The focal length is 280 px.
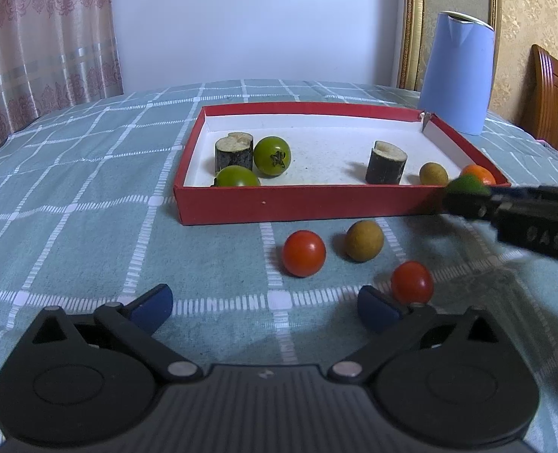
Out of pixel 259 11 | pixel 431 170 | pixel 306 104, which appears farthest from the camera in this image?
pixel 259 11

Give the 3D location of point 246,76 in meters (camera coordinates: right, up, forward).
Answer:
(-0.125, 0.610, 1.023)

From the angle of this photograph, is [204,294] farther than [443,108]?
No

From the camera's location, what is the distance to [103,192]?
0.23m

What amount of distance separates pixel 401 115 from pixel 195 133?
27.9 cm

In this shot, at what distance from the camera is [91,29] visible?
0.80 metres

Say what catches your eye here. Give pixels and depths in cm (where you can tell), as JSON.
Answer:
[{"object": "brownish longan", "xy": [434, 174], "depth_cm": 23.2}, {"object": "red cherry tomato", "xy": [304, 252], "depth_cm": 15.6}, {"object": "light blue jug", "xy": [457, 72], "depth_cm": 37.5}, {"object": "patterned curtain", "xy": [39, 39]}, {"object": "blue-green checked cloth", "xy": [84, 208], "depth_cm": 21.0}]

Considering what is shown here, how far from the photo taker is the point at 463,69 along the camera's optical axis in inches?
14.38

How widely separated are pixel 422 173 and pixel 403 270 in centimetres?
13.8

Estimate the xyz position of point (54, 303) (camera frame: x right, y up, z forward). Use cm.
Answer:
(-14.3, -5.1, 13.3)

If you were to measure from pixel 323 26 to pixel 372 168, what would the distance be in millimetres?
940

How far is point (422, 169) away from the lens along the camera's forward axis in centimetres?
24.7

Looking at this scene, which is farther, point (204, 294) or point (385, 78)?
point (385, 78)

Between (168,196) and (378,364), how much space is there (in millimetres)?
211

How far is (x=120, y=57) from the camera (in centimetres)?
97.3

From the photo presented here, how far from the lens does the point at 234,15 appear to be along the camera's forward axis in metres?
0.86

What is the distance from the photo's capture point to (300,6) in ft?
2.67

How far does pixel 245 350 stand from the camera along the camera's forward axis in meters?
0.13
